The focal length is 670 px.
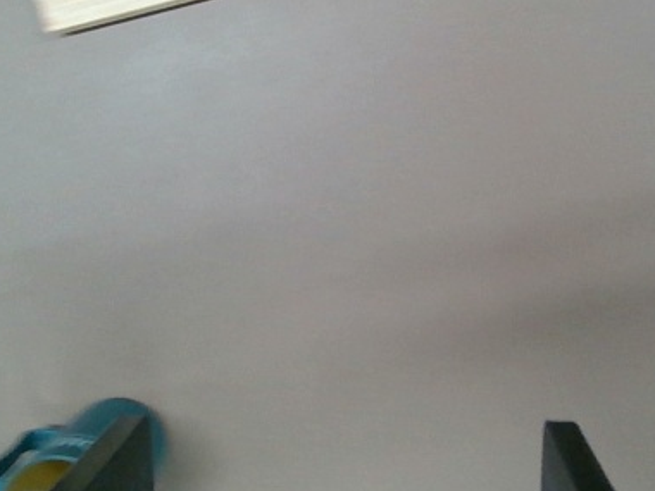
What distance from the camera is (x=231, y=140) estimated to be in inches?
19.88

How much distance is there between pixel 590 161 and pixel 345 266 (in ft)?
0.658

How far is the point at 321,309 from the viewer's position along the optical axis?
524mm

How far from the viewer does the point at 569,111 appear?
0.471m

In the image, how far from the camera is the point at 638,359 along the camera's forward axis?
503mm

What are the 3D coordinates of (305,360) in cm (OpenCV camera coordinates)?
(-1.5, 8.9, 53.4)

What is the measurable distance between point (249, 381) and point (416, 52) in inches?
11.22

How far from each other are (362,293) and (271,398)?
0.113 meters

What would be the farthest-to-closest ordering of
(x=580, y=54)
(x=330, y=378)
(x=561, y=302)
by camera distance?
(x=330, y=378)
(x=561, y=302)
(x=580, y=54)

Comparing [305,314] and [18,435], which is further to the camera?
[18,435]

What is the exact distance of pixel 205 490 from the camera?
0.566 metres

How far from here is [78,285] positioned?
1.778ft

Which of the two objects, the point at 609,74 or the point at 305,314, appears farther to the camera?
the point at 305,314

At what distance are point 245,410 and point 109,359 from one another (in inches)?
4.50

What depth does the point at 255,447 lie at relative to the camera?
1.817ft

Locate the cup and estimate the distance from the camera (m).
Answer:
(57, 450), 0.499 m

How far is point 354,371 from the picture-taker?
1.742 ft

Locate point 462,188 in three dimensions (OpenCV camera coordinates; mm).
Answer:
(102, -43, 492)
